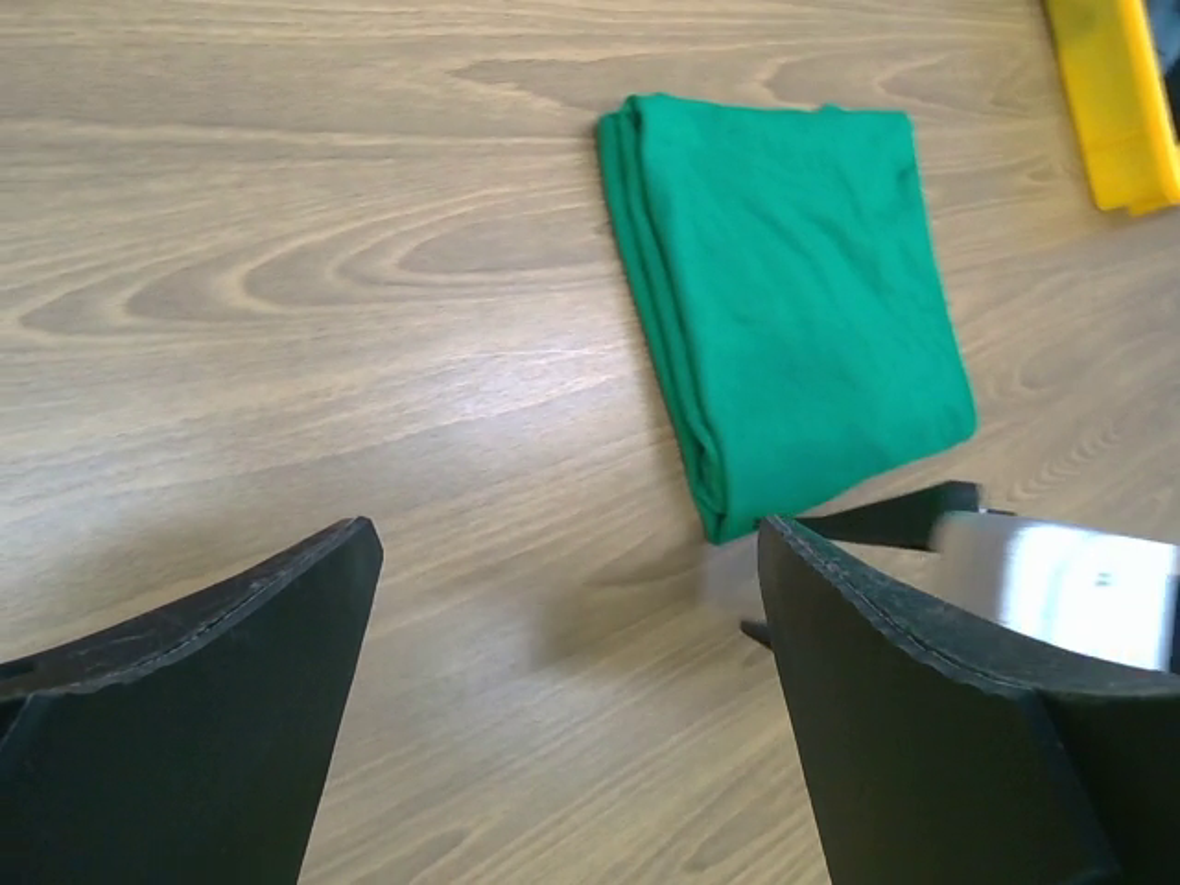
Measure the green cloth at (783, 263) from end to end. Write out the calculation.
True size ~ 19.4 cm
Edge pixels: (745, 110), (841, 491)
Size in the image = sqrt((841 - 745)**2 + (491 - 110)**2) = 393 px
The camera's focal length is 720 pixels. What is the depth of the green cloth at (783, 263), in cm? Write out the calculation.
Depth = focal length * true size / size in the image = 720 * 19.4 / 393 = 35.5 cm
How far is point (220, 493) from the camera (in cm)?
23.7
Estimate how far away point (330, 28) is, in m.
0.273
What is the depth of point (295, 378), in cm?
25.3
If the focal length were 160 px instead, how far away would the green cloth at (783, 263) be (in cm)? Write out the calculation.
Depth = focal length * true size / size in the image = 160 * 19.4 / 393 = 7.9 cm
